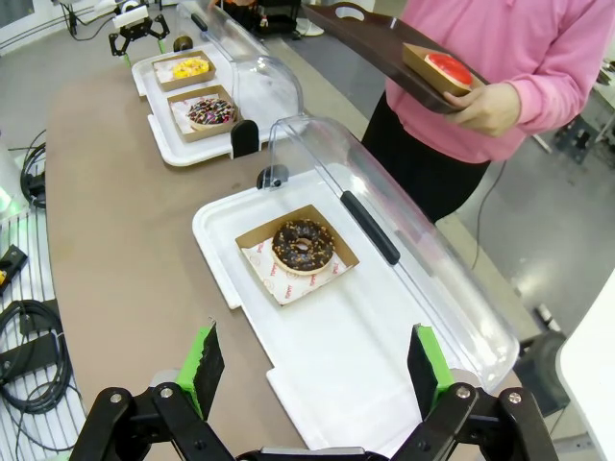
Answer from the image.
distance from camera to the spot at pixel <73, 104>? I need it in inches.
27
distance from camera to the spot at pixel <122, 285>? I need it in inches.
19
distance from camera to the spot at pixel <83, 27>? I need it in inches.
111
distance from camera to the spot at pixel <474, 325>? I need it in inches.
13
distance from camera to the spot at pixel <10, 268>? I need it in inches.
23
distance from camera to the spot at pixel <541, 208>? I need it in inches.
84
